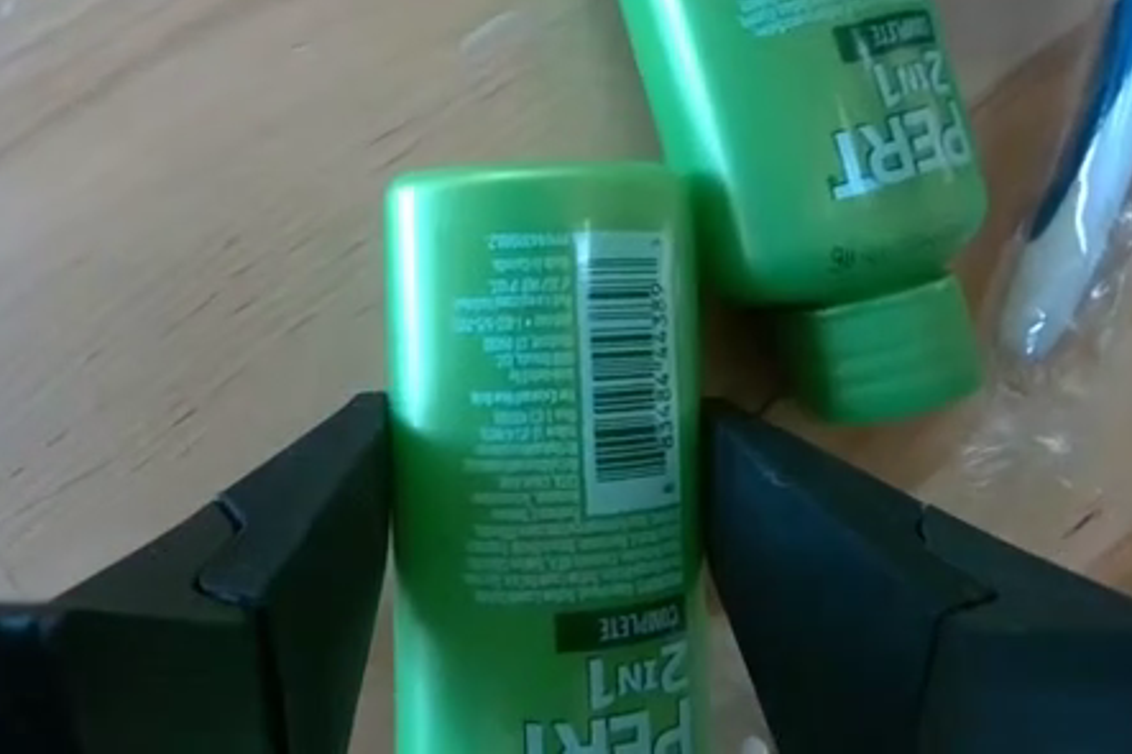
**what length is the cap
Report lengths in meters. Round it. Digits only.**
0.02

